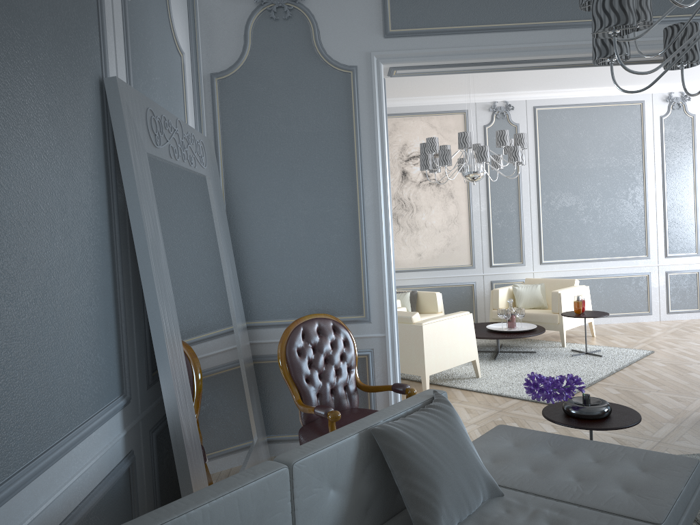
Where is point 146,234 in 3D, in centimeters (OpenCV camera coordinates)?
(-65, -5, 193)

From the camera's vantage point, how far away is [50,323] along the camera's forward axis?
4.93ft

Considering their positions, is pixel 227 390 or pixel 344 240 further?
pixel 344 240

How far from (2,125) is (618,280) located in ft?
23.0

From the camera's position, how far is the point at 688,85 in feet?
23.0

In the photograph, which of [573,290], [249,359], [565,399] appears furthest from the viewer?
[573,290]

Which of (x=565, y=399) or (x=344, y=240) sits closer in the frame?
(x=565, y=399)

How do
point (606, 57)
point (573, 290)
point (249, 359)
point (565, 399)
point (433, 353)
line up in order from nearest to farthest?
point (606, 57) → point (565, 399) → point (249, 359) → point (433, 353) → point (573, 290)

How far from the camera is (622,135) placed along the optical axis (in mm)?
7050

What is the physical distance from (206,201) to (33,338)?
160 centimetres

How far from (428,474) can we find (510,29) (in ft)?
8.46

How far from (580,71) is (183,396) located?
5.52 meters

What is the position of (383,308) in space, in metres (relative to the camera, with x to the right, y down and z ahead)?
(0.19, 0.32, 3.44)

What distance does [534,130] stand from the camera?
7.04m

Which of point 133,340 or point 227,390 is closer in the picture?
point 133,340

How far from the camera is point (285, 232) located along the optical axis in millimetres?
3422

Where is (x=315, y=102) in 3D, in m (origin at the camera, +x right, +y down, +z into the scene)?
(-0.19, -0.84, 3.40)

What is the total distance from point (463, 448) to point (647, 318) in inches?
240

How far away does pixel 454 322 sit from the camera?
187 inches

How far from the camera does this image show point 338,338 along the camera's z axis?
3254 millimetres

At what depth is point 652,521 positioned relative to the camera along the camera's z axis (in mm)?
1778

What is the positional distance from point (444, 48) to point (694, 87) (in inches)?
200

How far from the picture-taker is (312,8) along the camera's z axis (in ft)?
11.1
